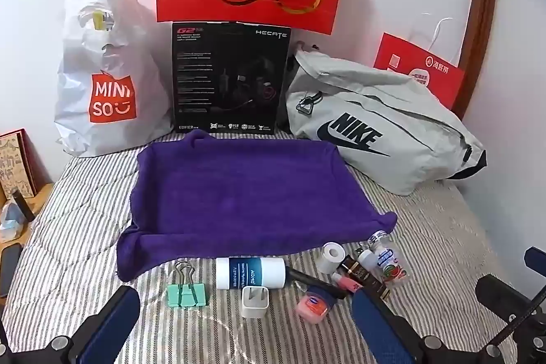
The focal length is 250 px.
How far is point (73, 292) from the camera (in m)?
0.25
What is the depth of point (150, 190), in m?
0.35
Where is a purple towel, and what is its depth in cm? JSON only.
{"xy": [205, 196], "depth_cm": 37.3}
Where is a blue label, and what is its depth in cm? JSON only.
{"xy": [244, 269], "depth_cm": 26.4}
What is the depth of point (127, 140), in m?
0.42
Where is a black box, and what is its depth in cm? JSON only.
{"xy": [228, 67], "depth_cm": 40.4}
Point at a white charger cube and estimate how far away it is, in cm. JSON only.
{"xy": [255, 303], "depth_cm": 24.6}
